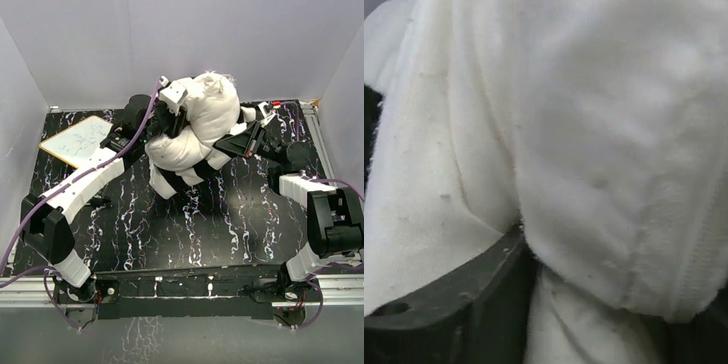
To bring the tool in line with the pillow at pixel <669, 79>, nudge it right.
The pillow at pixel <669, 79> appears at a camera distance of 7.1 centimetres.
